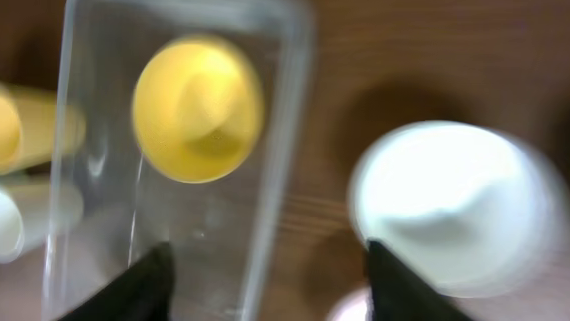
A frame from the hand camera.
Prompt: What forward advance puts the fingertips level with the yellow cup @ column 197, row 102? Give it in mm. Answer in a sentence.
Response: Ignoring sideways offset, the yellow cup @ column 197, row 102 is ahead of the fingertips along the approach axis by 248 mm.

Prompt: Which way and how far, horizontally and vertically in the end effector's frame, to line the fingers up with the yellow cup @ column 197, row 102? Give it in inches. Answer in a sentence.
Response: To center the yellow cup @ column 197, row 102 on the tool axis, the gripper moves 2.7 in to the left and 1.3 in down.

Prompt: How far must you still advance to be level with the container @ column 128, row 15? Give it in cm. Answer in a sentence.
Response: The along-axis distance from the fingertips to the container @ column 128, row 15 works out to 31.1 cm.

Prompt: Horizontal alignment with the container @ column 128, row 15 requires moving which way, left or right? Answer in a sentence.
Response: The lateral correction needed for the container @ column 128, row 15 is to the left.

